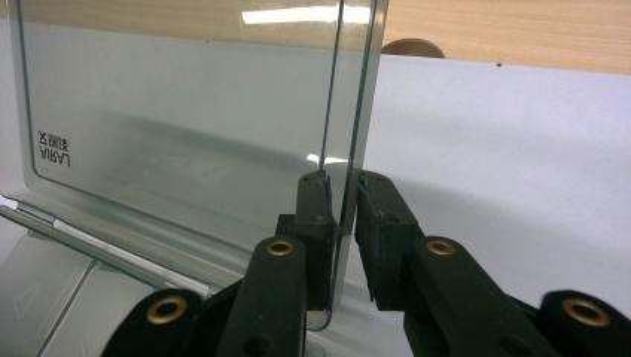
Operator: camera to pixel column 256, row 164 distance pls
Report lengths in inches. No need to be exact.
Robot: About 7 in.
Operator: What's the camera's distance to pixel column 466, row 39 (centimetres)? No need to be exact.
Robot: About 22 cm.
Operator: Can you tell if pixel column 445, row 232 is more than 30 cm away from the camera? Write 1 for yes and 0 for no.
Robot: 0
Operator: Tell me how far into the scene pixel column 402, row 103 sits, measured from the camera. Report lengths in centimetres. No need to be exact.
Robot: About 18 cm.
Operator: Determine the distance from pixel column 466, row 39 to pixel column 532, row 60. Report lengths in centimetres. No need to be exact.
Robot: About 4 cm.
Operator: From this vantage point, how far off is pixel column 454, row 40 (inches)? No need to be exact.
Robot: About 9 in.
